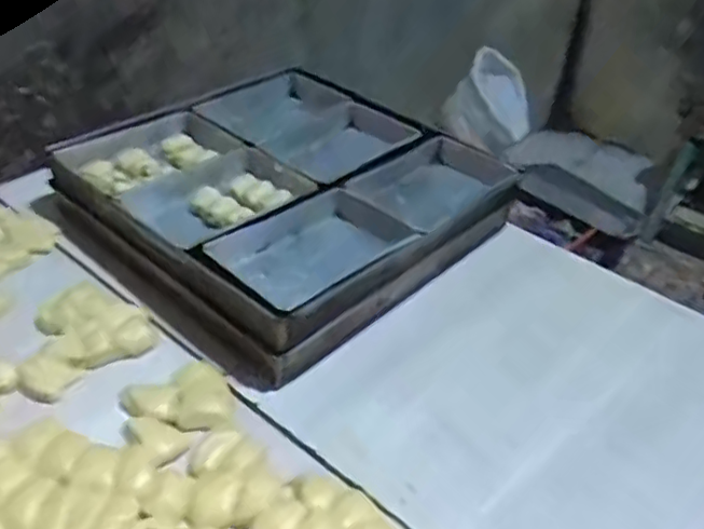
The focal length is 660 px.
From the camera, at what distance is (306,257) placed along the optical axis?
2.602 feet

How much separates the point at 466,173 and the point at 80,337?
1.945ft

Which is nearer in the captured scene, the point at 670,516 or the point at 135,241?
the point at 670,516

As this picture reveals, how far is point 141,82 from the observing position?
153.2 centimetres

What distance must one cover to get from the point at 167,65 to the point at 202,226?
89.8cm

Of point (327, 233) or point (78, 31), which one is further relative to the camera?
point (78, 31)

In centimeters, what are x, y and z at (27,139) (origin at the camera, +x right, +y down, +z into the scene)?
(-66.7, -25.6, 136.1)

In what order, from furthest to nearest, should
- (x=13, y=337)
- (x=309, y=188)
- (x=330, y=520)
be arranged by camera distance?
(x=309, y=188), (x=13, y=337), (x=330, y=520)

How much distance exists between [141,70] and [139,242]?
906 millimetres

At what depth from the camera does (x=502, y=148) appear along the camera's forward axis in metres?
2.775

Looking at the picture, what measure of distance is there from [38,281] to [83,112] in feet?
2.493

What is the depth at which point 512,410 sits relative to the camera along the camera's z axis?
2.254 ft

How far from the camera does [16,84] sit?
1.314 metres

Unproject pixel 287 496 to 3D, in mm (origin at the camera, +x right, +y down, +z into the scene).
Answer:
(-56, 201, 574)

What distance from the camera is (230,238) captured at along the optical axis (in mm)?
796

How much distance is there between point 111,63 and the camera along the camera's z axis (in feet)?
4.762

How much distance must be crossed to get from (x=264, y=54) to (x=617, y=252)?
179.3cm

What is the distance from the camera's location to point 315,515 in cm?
56.1

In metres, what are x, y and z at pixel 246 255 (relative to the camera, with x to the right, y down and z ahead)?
(-0.126, -0.011, 0.787)

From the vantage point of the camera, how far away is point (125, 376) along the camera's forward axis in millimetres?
679

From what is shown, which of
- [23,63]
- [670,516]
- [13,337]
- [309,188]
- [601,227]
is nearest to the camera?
[670,516]

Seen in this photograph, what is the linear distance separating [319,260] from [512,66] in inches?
87.22

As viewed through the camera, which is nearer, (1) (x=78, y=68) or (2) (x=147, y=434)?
(2) (x=147, y=434)
